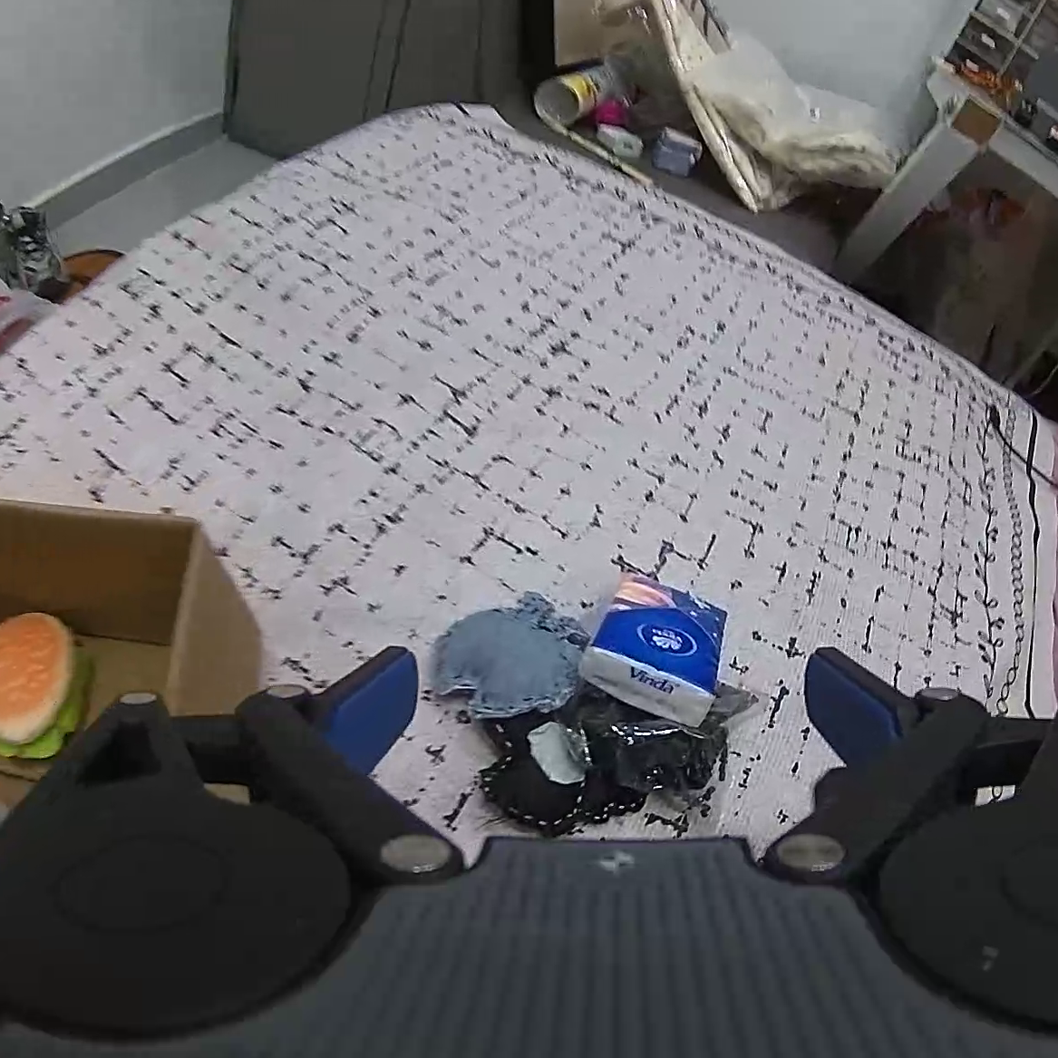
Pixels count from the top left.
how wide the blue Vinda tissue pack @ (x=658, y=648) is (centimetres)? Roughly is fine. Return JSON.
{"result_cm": 5}

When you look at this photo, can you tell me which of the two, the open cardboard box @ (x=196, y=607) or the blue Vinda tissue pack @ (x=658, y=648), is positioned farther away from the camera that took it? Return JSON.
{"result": "blue Vinda tissue pack"}

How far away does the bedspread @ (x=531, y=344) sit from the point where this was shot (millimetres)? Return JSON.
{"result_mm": 417}

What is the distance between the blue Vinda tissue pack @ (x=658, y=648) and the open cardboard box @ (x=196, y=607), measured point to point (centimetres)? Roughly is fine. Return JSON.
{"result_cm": 17}

